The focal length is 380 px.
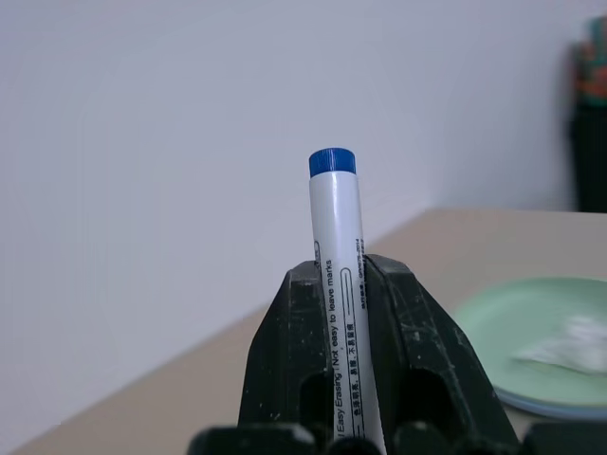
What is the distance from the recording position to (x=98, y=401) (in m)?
0.48

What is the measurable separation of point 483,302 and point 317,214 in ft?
1.28

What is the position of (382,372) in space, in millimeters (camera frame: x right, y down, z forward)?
(15, 28, 72)

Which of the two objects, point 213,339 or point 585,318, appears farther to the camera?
point 213,339

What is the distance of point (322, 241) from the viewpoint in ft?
0.31

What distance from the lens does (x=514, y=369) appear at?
1.062 ft

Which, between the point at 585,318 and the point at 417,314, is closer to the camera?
the point at 417,314

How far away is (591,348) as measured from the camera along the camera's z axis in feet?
1.05

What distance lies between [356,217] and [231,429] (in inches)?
2.37

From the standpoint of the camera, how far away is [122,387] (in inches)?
19.28

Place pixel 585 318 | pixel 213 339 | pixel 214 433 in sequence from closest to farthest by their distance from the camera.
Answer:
pixel 214 433, pixel 585 318, pixel 213 339

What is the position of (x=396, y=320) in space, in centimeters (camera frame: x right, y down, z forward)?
(1.7, 1.6, 6.8)

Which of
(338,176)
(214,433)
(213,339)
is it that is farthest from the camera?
(213,339)

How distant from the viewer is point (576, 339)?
13.10 inches

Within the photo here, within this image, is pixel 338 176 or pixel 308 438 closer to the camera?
pixel 308 438

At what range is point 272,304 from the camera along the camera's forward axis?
76 millimetres

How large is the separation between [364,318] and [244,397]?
0.04 meters

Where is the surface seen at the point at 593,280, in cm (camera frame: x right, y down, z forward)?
(29.5, 5.1, 37.7)

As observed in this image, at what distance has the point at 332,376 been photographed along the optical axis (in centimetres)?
6.0

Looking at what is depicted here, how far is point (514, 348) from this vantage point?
346 mm

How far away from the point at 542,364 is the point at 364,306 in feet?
1.03
